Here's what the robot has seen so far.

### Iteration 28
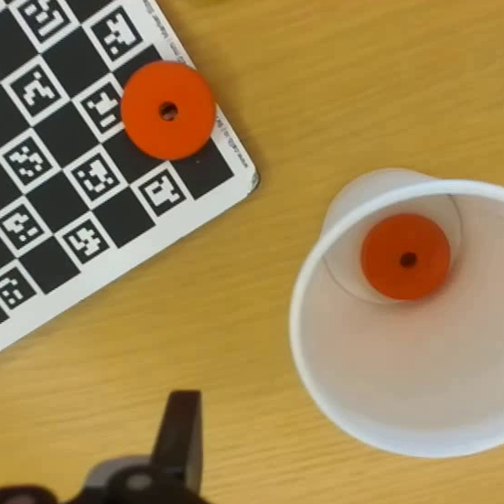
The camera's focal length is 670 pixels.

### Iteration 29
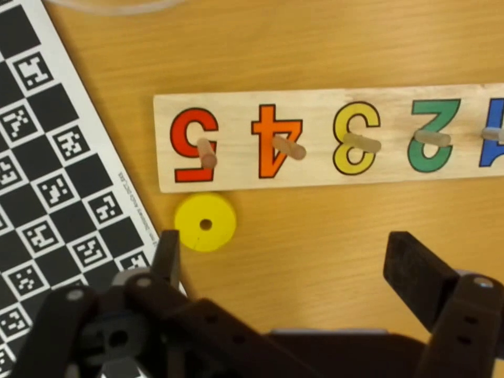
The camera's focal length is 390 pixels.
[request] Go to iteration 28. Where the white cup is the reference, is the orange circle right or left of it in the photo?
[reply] left
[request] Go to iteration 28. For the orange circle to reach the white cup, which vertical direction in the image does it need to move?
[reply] down
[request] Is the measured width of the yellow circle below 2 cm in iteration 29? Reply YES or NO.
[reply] NO
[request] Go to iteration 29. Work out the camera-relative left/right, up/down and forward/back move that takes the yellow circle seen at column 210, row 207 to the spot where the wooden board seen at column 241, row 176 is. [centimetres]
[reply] 1.8 cm right, 1.8 cm up, 0.6 cm back
